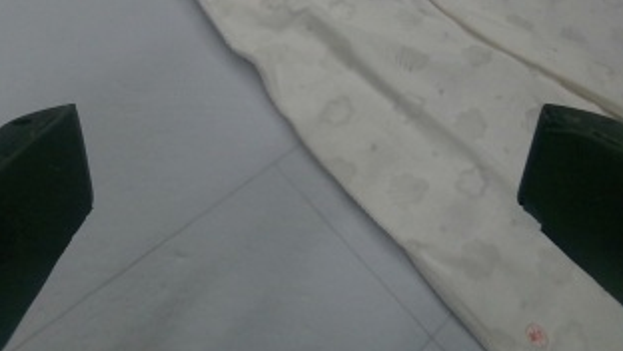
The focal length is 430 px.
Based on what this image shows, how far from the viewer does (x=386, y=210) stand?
0.185 m

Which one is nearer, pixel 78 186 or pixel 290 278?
pixel 78 186

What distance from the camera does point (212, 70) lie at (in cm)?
20.2

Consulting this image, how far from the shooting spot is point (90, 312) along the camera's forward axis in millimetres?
149

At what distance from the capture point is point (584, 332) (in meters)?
0.179

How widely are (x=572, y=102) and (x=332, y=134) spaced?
0.122 metres

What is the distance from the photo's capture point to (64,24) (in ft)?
0.645

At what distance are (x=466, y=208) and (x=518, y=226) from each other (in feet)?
0.077

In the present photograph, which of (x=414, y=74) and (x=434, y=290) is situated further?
(x=414, y=74)

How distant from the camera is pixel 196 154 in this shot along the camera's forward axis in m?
0.182

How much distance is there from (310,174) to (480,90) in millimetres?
99

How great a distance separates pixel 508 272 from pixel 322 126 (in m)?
0.098

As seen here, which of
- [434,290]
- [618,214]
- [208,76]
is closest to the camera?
[618,214]

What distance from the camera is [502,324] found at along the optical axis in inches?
6.86

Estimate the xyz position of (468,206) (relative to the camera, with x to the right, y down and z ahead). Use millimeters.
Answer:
(67, 13, 193)

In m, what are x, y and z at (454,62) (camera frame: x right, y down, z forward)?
(0.072, -0.058, 0.225)

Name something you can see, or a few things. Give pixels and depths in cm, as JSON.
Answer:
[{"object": "cream patterned cotton baby romper", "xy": [454, 90], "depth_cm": 21.8}]

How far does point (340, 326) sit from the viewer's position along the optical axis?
0.165 metres
